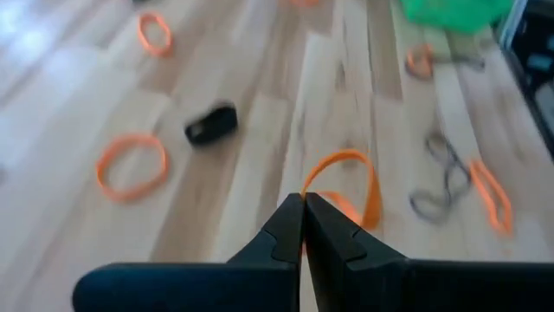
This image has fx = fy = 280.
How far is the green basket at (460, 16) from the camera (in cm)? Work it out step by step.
Actual span ≈ 13.9 cm
Edge pixels: (407, 16), (501, 16)
Apparent span = 501 − 407 = 94 px
Depth = focal length × actual span / apparent span = 280 × 13.9 / 94 = 41.4 cm
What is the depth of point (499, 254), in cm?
25.5
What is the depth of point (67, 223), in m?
0.21
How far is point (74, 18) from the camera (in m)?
0.34
